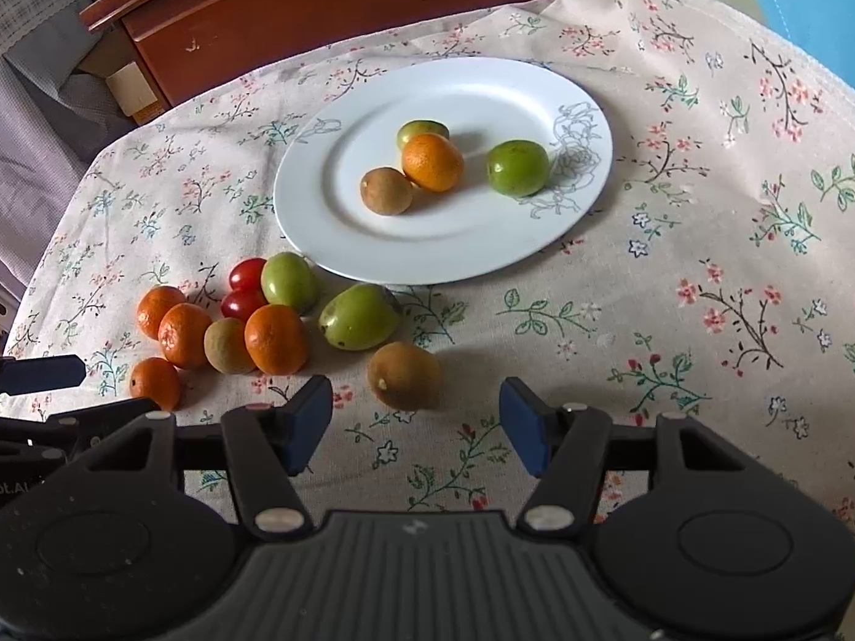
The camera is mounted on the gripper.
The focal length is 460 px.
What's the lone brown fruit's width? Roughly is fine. 3 cm
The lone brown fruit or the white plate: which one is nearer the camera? the lone brown fruit
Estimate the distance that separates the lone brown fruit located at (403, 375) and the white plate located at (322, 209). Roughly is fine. 13 cm
